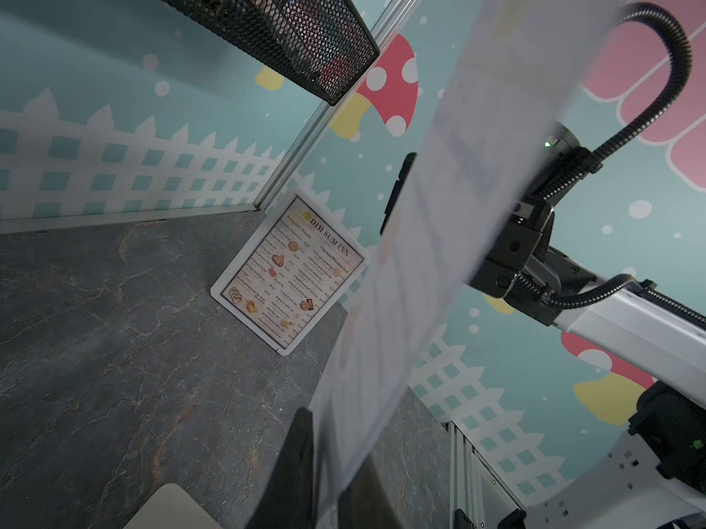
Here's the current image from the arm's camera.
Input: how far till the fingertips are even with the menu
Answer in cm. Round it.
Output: 35 centimeters
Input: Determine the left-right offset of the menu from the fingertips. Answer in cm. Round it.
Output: 3 centimeters to the left
